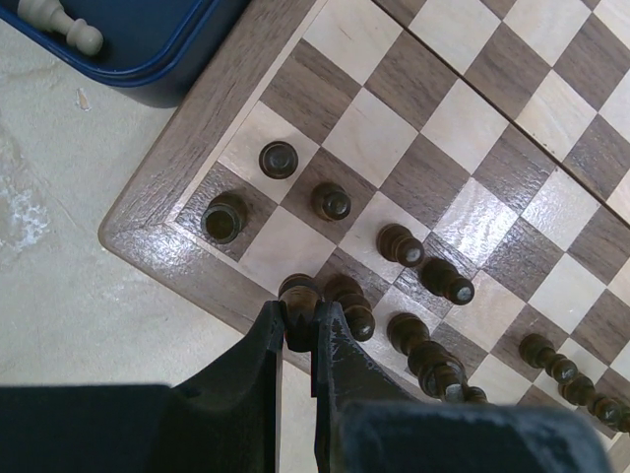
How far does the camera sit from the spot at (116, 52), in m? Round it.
0.18m.

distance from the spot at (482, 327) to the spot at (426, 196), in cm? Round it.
7cm.

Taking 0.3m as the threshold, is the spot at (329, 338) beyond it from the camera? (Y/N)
N.

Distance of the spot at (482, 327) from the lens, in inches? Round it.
8in.

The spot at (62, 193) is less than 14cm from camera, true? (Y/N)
N.

